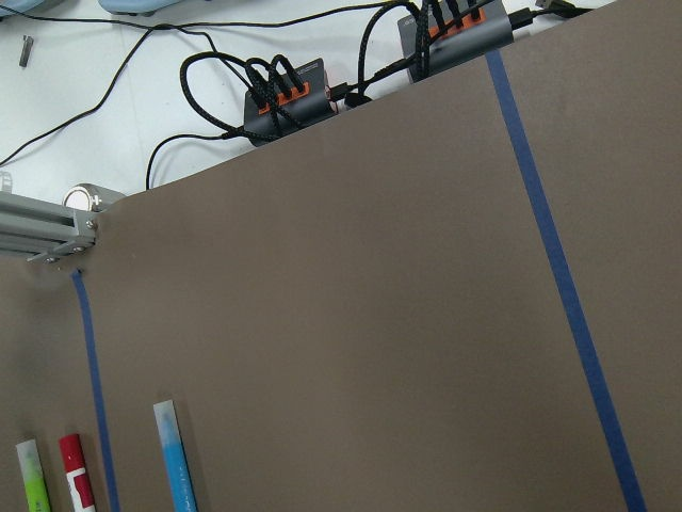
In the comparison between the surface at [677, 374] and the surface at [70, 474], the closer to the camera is the surface at [677, 374].
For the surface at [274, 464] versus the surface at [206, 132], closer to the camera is the surface at [274, 464].
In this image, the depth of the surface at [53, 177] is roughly 64 cm.
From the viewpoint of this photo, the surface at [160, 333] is 43 cm away.
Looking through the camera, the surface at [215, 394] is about 40 cm away.
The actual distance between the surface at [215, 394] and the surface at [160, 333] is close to 8 cm.
